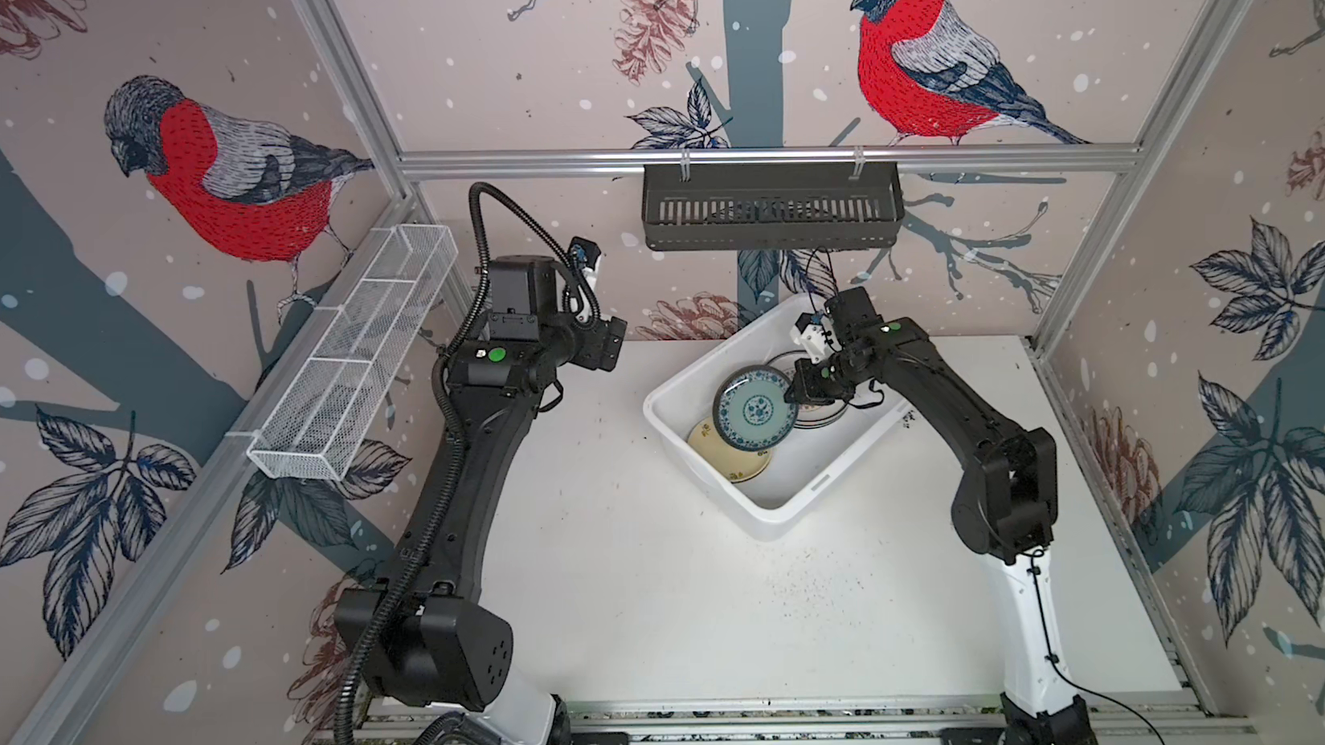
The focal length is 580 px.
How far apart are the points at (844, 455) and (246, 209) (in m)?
0.837
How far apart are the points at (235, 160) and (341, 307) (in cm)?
19.5
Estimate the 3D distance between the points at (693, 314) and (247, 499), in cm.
78.4
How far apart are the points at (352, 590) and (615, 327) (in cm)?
39.6
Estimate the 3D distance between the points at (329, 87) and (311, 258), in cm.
26.3
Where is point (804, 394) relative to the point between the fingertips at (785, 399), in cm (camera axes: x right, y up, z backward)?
1.9, 0.8, 11.2
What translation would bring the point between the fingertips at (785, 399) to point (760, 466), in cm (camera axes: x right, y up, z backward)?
-4.0, -11.6, -3.6
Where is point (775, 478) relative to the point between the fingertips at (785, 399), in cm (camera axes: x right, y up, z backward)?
-1.4, -13.8, -3.4
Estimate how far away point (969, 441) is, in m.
0.615
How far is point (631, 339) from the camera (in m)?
1.266
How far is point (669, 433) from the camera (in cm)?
91.7
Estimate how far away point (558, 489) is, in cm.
101.8
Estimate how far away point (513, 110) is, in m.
0.903
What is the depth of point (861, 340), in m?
0.754
